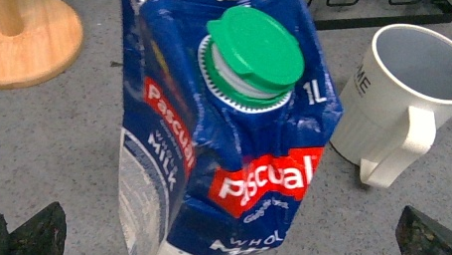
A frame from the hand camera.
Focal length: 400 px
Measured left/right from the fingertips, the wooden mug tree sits 6.9 inches to the left.
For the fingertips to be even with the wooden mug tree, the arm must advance 11.3 inches.
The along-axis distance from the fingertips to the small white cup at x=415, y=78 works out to 9.4 inches.
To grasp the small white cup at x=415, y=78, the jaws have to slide right.
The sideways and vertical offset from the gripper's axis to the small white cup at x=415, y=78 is 7.1 inches to the right and 2.0 inches down.
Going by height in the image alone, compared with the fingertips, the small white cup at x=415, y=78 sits higher.
